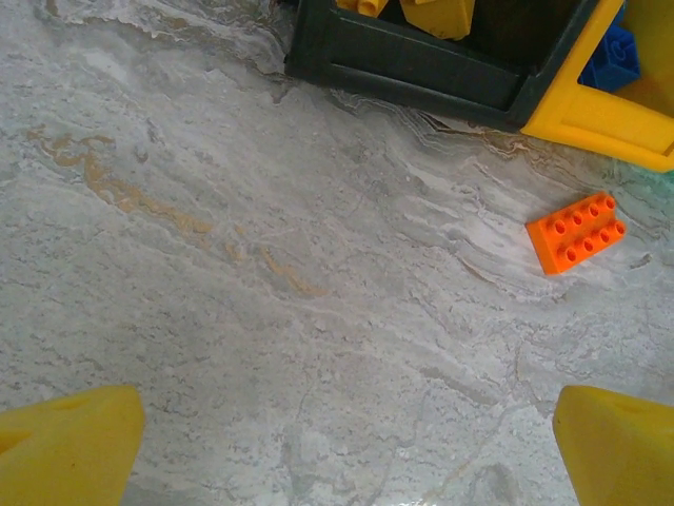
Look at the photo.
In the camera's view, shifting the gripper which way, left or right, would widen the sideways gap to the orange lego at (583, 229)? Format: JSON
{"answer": "left"}
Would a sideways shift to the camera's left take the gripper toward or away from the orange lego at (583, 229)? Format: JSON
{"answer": "away from"}
